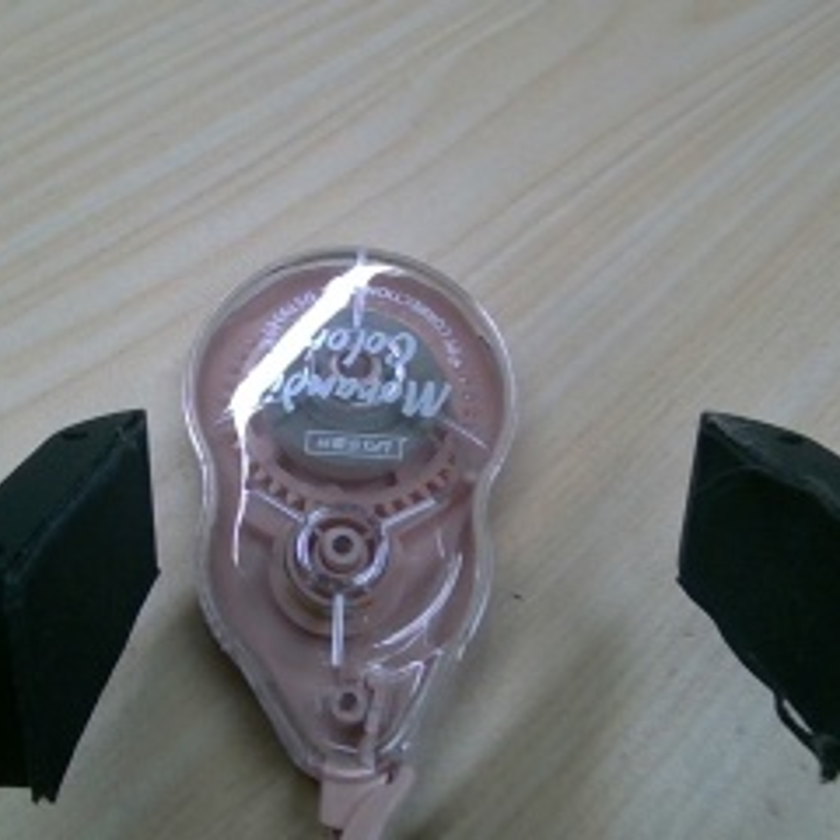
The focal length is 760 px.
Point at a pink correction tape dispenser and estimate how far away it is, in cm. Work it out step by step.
Pixel: (348, 376)
Edges: (204, 544), (488, 544)
Size in the image = 488 - 204 = 284 px
True size: about 4.1 cm
Depth = focal length * true size / size in the image = 760 * 4.1 / 284 = 11.0 cm
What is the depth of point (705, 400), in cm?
13.5
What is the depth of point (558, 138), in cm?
16.7
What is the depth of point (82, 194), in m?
0.15
